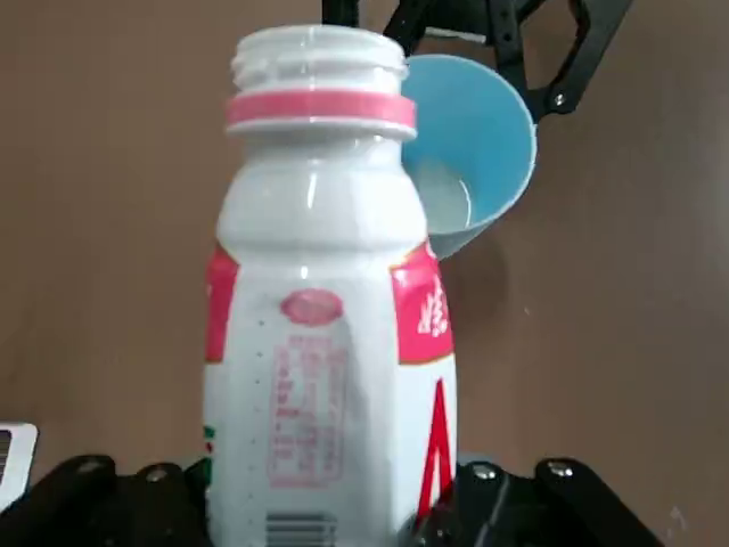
camera to the likely slippery bottle located at (x=324, y=239) distance pls
=> About 8.4 centimetres.
Compute the depth of the surface at (x=43, y=302) in camera coordinates.
=> About 24.5 centimetres.
Quick sanity check: the surface at (x=623, y=188) more than 50 centimetres out from the camera?
=> Nope.
Compute the depth of the surface at (x=349, y=259) in camera coordinates.
=> About 8.5 centimetres.
